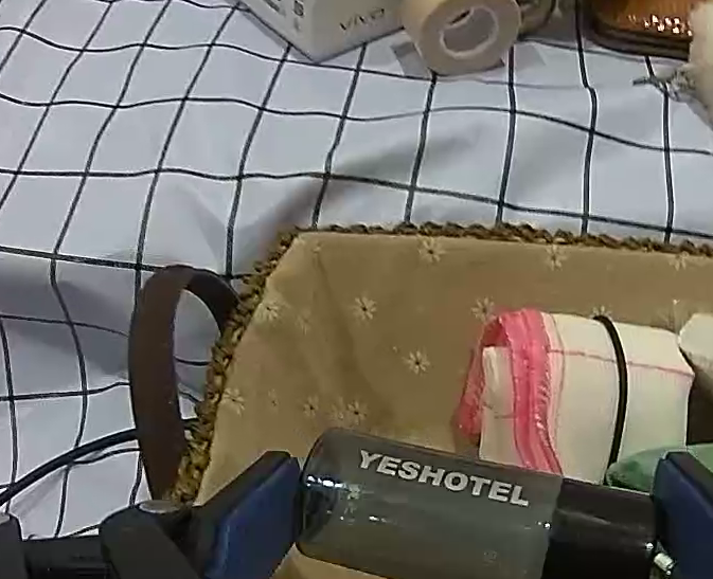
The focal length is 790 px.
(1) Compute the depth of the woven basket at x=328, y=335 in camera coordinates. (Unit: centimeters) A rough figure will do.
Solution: 29
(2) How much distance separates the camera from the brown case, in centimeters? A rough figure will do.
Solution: 35
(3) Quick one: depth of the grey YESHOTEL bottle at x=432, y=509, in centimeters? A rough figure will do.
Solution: 13
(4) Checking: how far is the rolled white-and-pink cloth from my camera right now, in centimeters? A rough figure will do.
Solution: 26
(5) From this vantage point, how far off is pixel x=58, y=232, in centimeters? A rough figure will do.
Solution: 30
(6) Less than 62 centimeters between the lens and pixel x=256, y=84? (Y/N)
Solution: Y
